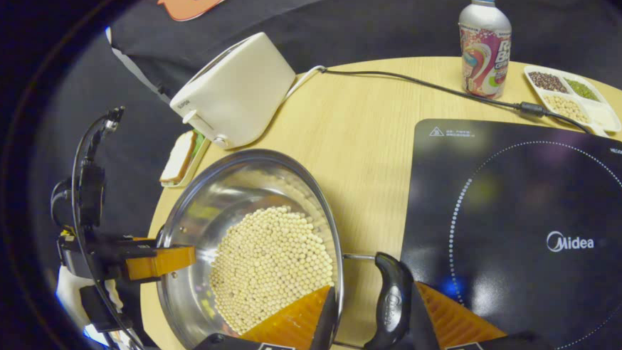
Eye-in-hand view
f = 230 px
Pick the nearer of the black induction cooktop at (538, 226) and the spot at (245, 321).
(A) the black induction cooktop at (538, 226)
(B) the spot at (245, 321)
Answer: A
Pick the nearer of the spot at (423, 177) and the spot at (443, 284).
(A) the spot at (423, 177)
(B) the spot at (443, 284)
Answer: B
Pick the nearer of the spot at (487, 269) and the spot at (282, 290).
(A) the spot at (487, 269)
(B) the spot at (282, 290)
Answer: A
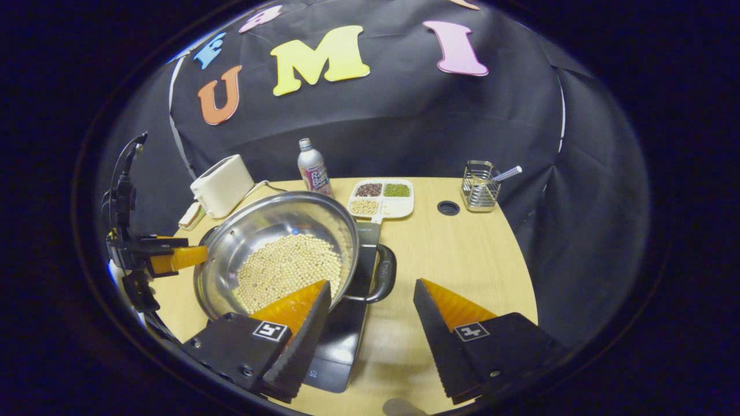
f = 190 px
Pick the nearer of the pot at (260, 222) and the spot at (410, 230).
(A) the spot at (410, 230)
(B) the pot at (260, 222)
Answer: B
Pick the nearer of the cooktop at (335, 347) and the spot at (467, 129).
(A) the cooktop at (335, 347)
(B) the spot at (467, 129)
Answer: A
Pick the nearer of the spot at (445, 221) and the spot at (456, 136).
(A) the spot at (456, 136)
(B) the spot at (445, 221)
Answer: B
